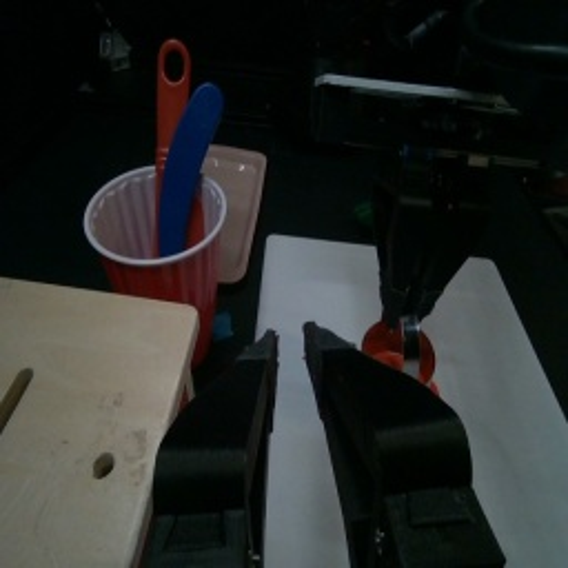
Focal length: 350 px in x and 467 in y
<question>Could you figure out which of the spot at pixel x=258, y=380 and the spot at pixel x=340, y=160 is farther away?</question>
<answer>The spot at pixel x=340, y=160.</answer>
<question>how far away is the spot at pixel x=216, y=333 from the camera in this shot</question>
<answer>305 millimeters.</answer>
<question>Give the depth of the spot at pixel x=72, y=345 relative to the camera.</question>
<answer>170 millimeters.</answer>
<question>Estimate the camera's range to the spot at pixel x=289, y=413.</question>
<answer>266 millimeters.</answer>
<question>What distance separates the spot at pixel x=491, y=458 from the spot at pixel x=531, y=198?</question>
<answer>347 millimeters.</answer>
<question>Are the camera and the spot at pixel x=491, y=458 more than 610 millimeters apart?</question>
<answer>No.</answer>
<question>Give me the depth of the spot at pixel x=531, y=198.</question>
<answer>478 millimeters.</answer>
